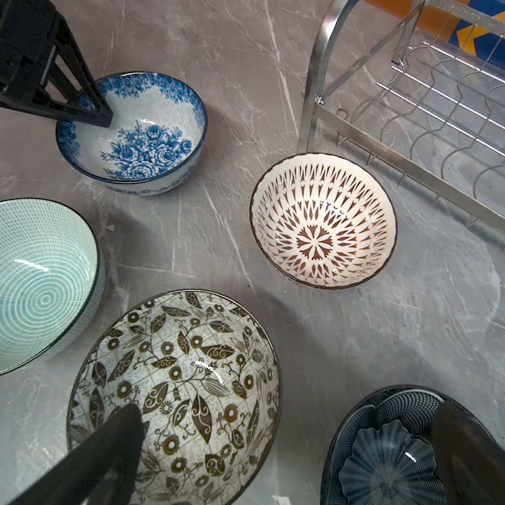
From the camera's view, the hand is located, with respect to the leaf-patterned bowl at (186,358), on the right.
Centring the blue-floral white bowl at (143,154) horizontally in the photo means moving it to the right.
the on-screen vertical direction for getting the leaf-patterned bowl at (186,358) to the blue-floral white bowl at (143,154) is up
